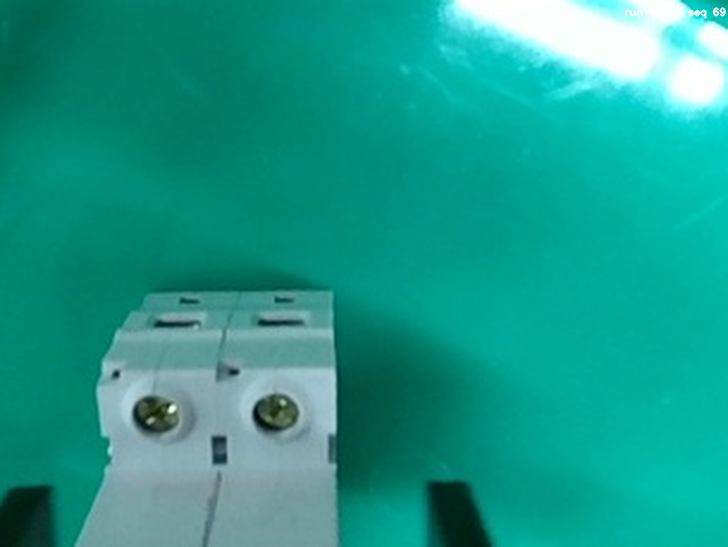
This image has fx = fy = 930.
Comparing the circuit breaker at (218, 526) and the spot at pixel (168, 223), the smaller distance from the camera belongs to the circuit breaker at (218, 526).
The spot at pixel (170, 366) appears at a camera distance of 14.1 centimeters.
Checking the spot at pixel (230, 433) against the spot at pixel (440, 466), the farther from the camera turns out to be the spot at pixel (440, 466).
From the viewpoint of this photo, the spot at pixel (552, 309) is 18.0 centimeters away.
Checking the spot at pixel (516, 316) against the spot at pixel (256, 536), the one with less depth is the spot at pixel (256, 536).
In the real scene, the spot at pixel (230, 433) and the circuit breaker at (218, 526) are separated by 1.6 centimeters, point to point.
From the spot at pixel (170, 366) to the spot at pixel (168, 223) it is 4.0 centimeters.
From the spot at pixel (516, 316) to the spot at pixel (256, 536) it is 7.3 centimeters.
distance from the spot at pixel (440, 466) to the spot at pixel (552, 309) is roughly 3.9 centimeters
